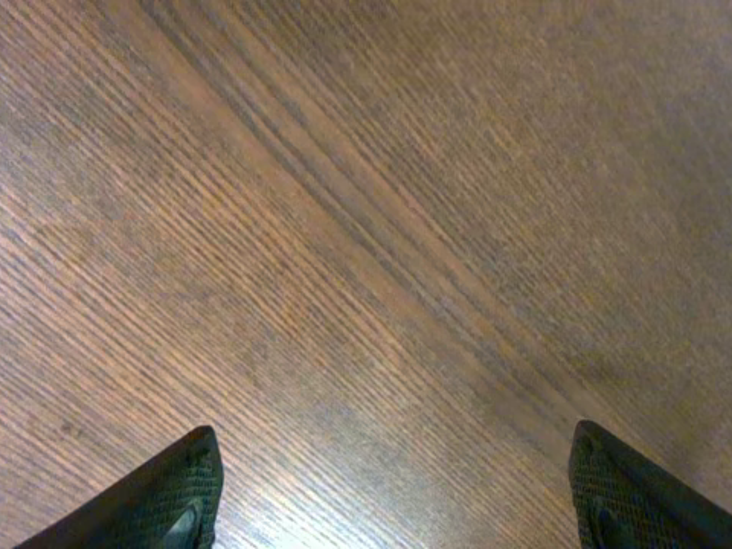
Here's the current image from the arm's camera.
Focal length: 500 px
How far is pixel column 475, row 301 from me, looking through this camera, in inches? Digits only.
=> 6.5
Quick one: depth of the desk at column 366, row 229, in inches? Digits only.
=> 6.1
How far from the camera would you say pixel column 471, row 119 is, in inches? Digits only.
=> 6.2
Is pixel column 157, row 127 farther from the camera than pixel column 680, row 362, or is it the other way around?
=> pixel column 680, row 362
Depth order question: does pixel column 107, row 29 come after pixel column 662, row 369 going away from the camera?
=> no
